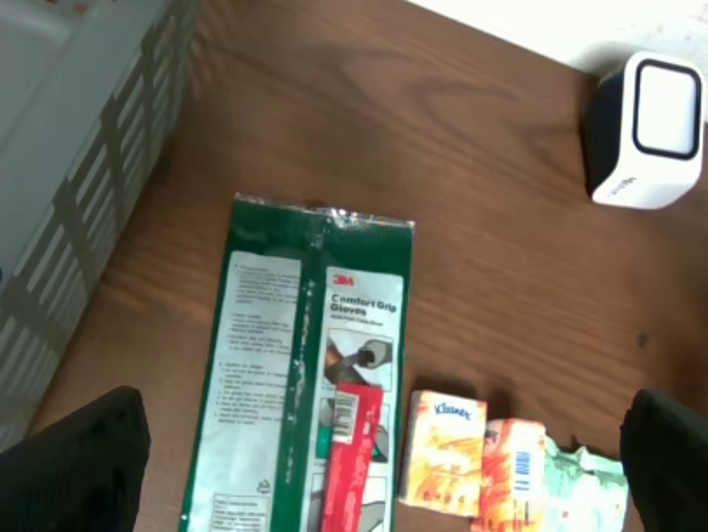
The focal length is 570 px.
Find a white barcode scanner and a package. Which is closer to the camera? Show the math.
White barcode scanner: pixel (642, 124), depth ≈ 48.9 cm
Package: pixel (316, 264), depth ≈ 42.4 cm
Compare the depths: 42.4 < 48.9
Answer: package
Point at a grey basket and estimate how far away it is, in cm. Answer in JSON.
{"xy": [6, 9], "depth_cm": 40.9}
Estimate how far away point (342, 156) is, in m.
0.47
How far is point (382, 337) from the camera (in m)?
0.41
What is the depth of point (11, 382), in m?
0.23
